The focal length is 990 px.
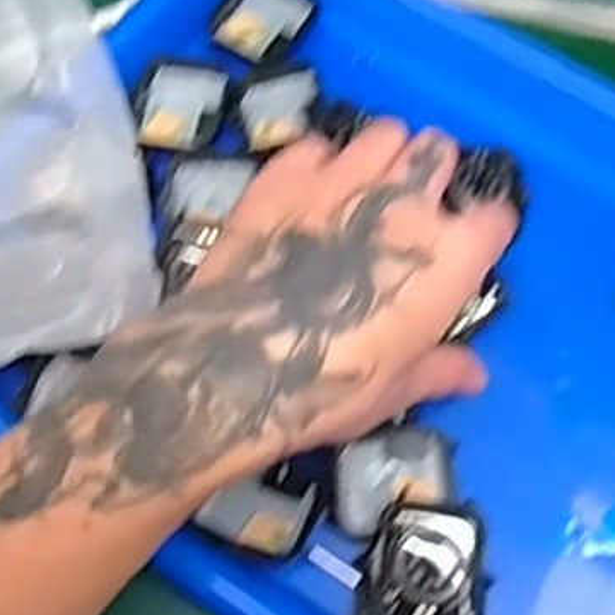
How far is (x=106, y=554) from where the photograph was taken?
0.919 ft

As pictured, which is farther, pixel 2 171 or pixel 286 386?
pixel 2 171

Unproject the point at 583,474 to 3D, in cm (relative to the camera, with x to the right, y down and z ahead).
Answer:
(10.3, 6.2, 36.2)

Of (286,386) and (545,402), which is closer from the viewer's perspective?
(286,386)

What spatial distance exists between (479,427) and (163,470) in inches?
5.48

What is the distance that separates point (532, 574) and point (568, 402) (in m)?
0.065

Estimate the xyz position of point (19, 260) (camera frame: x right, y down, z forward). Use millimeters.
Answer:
(-101, -17, 366)

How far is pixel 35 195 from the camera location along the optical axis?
0.374m

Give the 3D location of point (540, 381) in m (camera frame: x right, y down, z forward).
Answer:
(0.089, 0.028, 0.371)

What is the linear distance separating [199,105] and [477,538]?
213 mm

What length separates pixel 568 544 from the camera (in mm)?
354

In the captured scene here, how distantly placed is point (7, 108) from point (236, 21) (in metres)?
0.110

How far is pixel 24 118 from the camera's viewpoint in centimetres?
38.1

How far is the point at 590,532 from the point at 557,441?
0.113 feet

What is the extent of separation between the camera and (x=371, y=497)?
1.164 feet

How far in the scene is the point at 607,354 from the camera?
374 mm

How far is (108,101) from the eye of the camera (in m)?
0.378

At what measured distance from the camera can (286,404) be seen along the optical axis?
275 mm

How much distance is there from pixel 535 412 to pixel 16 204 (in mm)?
206

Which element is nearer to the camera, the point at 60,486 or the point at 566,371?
the point at 60,486

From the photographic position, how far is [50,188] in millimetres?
375
